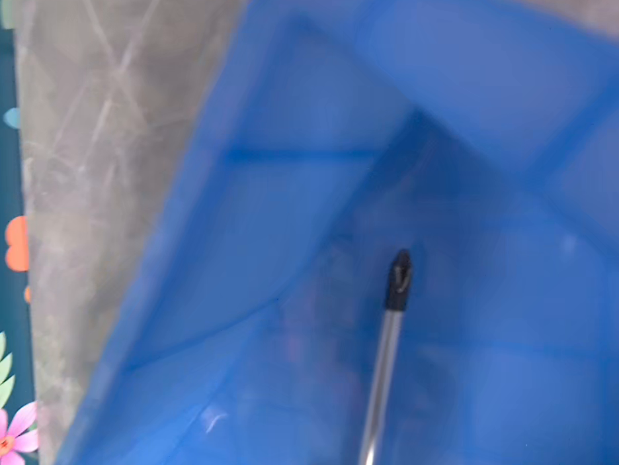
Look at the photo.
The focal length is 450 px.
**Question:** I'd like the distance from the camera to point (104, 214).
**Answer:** Somewhere near 18 cm.

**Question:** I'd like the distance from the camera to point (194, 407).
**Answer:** Somewhere near 14 cm.

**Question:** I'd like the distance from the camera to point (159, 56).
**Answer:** Somewhere near 15 cm.

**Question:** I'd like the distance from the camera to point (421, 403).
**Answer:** Somewhere near 11 cm.

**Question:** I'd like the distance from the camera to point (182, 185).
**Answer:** Somewhere near 7 cm.

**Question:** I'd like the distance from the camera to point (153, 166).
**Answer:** Somewhere near 16 cm.

